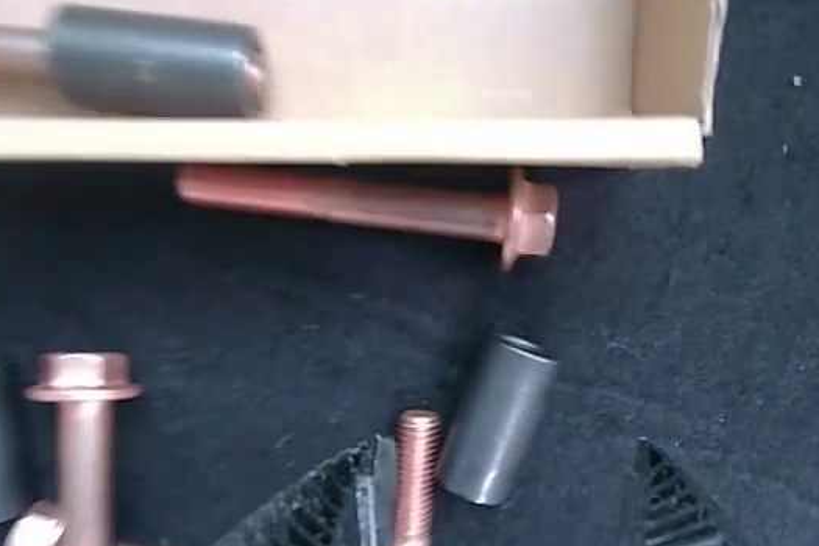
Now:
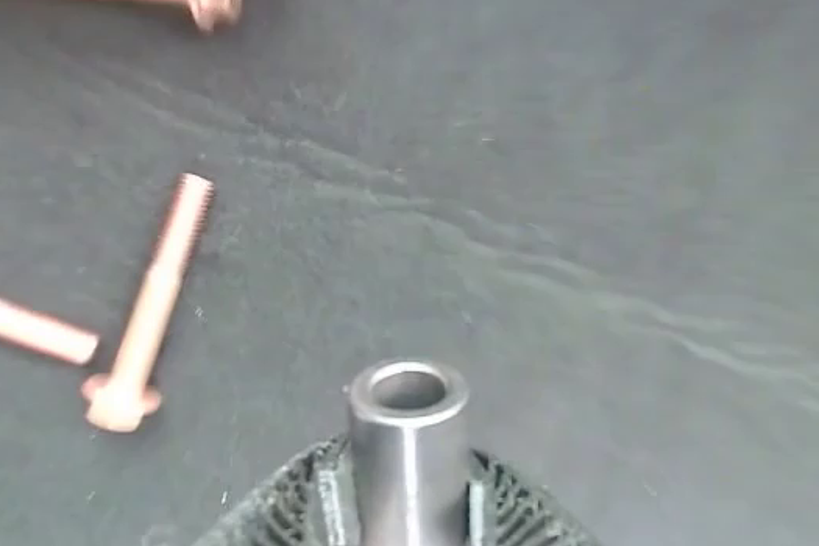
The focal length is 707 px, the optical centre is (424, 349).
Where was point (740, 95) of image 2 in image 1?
out of view
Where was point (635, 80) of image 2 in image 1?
out of view
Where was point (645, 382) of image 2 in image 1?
out of view
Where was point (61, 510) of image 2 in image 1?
out of view
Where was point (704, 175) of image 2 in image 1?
out of view
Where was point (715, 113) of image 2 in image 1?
out of view
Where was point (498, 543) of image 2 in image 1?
on the gripper
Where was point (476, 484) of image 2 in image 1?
moved
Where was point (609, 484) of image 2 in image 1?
out of view
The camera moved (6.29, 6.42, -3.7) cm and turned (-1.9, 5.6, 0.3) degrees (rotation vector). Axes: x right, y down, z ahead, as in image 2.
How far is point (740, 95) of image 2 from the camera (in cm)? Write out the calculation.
Match in image 1: out of view, so can't triangulate
Estimated depth ≈ 21.2 cm
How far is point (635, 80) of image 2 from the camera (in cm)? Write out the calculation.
Match in image 1: out of view, so can't triangulate
Estimated depth ≈ 20.8 cm
